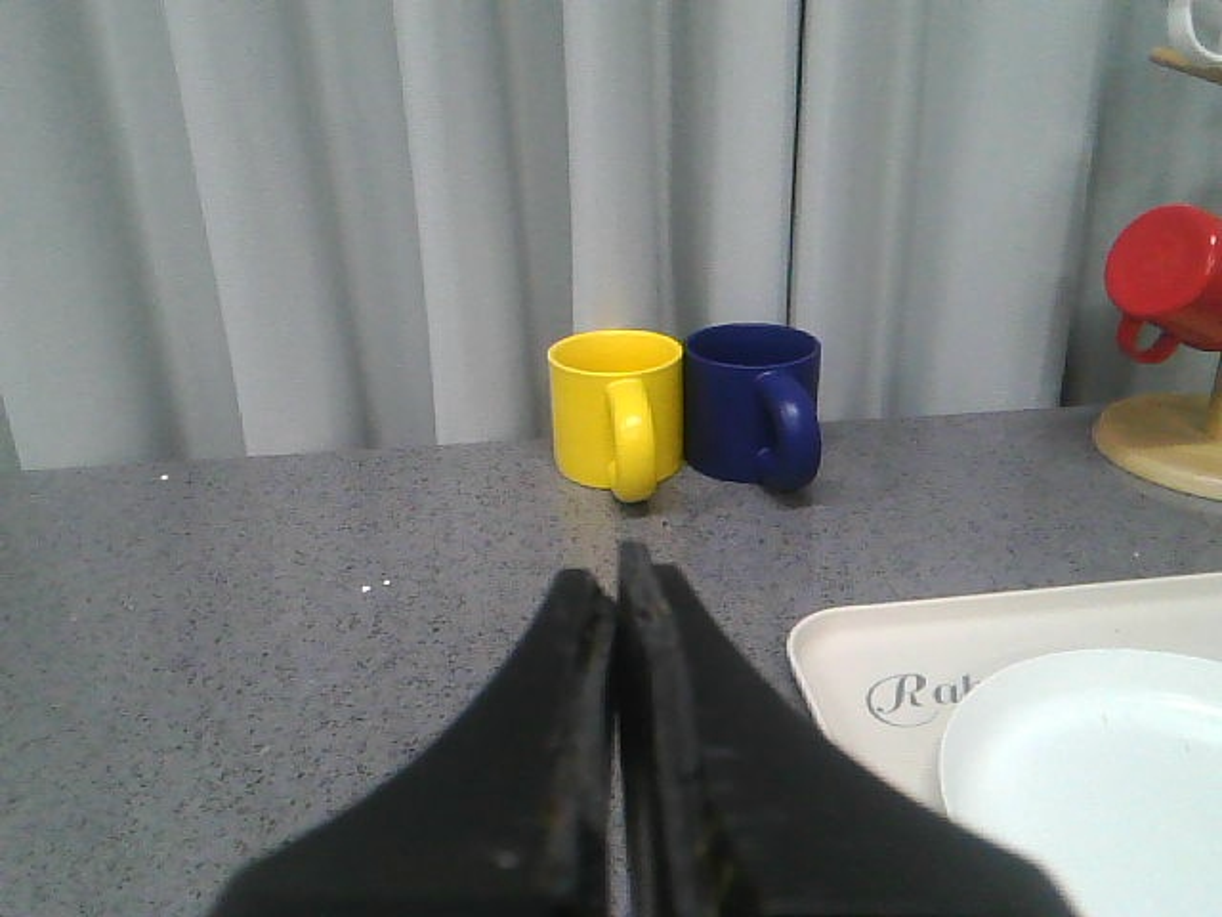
If the robot picked up the tray seen at (x=884, y=673), would it need to carry it left or right to reach the yellow mug?
Answer:
Left
Which way along the image's horizontal axis does the white plate seen at (x=1083, y=755) need to go to meet the tray seen at (x=884, y=673)? Reply with left or right.
Answer:
Left
Camera-relative depth: does the white plate seen at (x=1083, y=755) move closer or farther to get to the yellow mug?
Answer:
Farther
Is the yellow mug narrow enough for fingers limited to a 10 centimeters opening?
Answer:
Yep
Relative to the yellow mug, is the tray seen at (x=884, y=673) up or down in the image?
Answer:
Down
Which vertical direction in the frame gets the yellow mug over to the white plate seen at (x=1083, y=755)?
Answer:
Down
